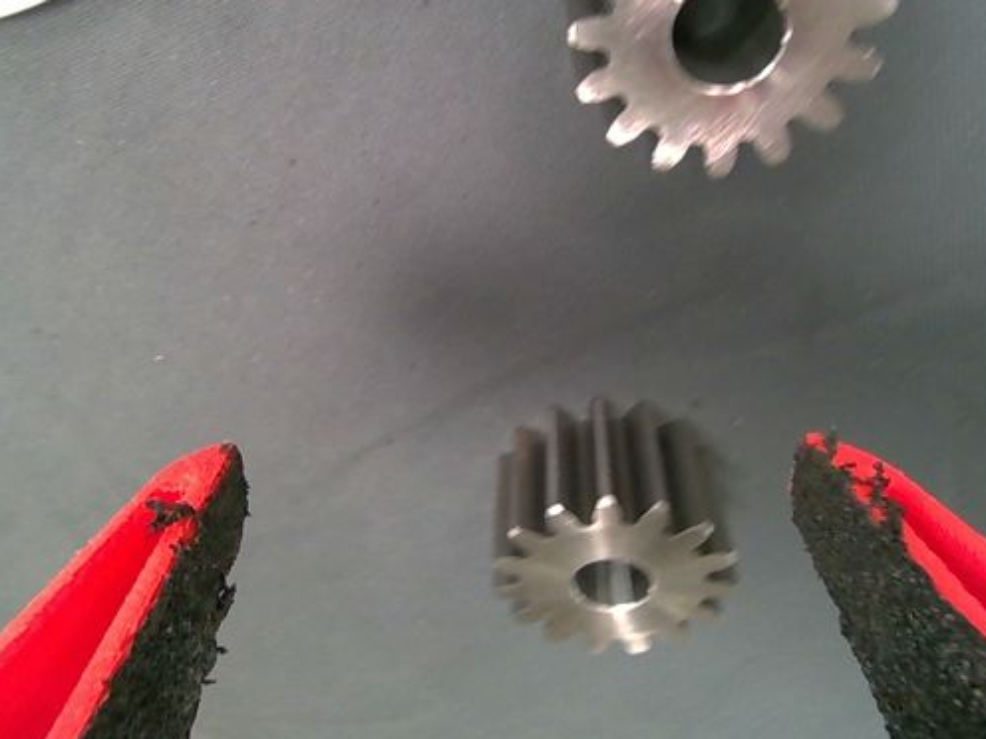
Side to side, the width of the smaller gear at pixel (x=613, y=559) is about 47 mm.
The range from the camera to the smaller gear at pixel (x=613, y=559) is 168 mm.
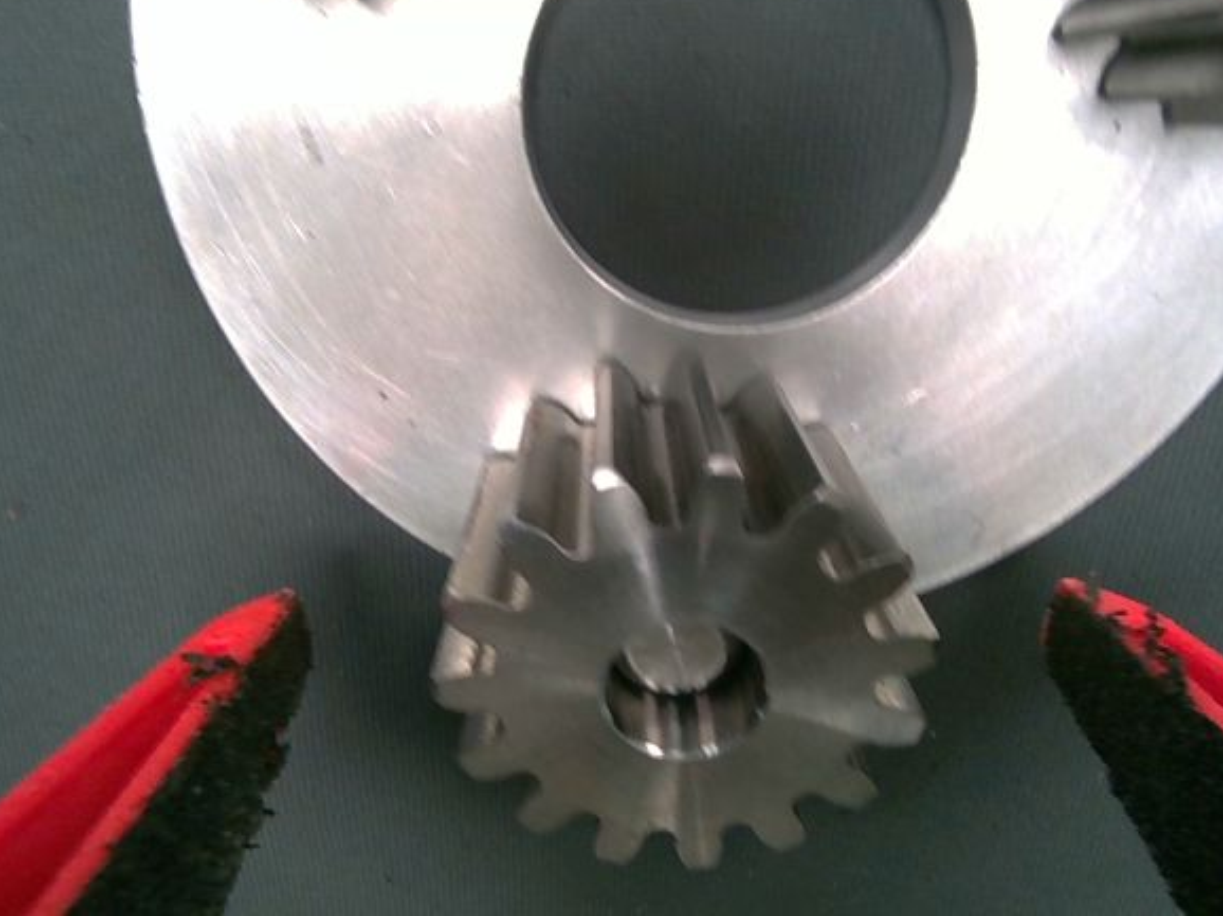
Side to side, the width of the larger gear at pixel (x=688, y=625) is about 49 mm.
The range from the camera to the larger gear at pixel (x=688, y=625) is 79 mm.
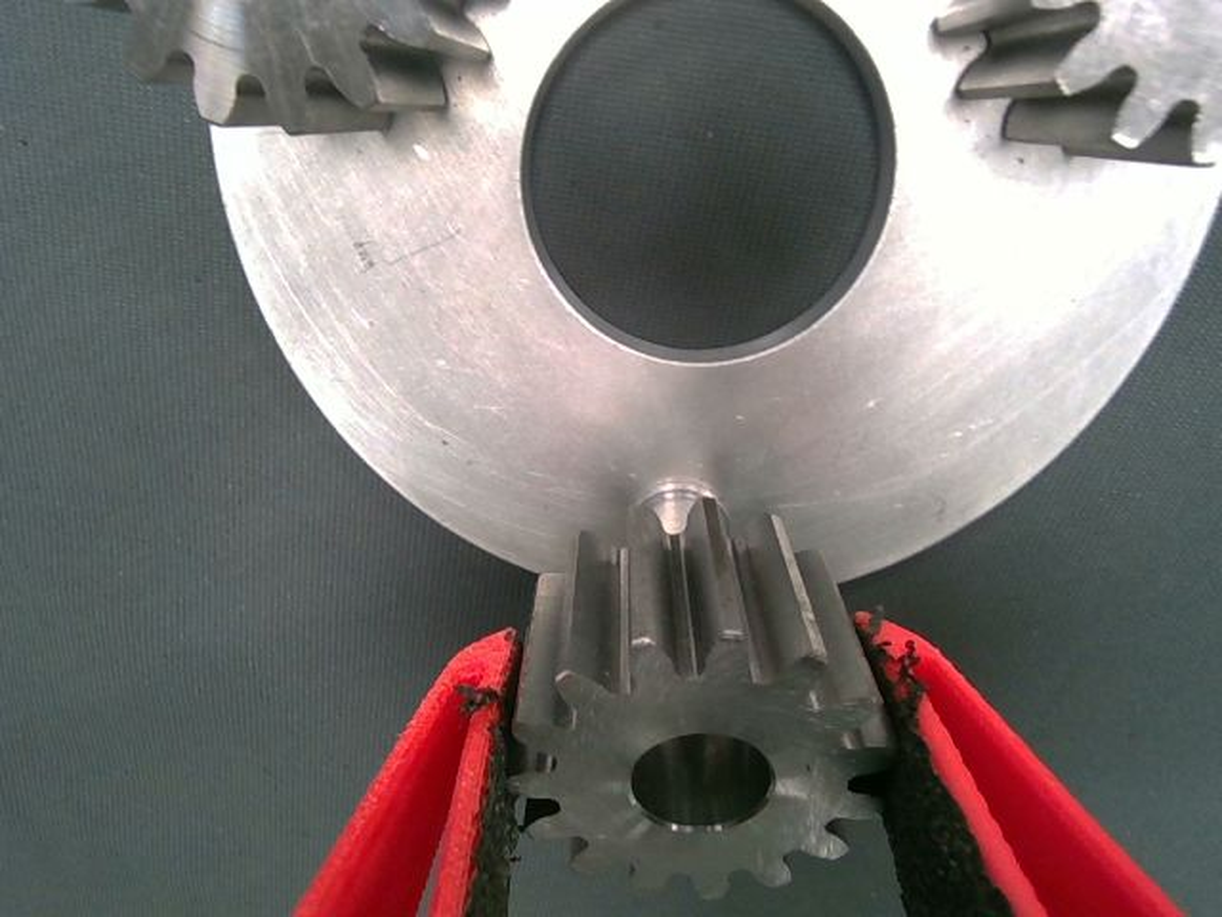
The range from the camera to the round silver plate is 105 mm.
